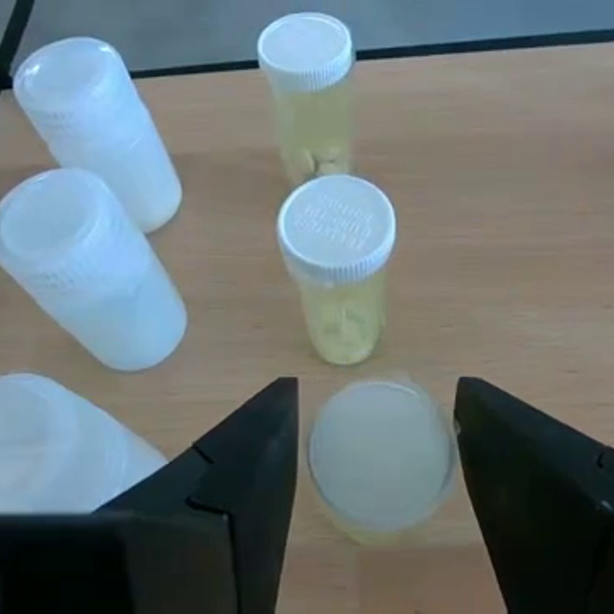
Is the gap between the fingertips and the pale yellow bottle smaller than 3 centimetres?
Yes.
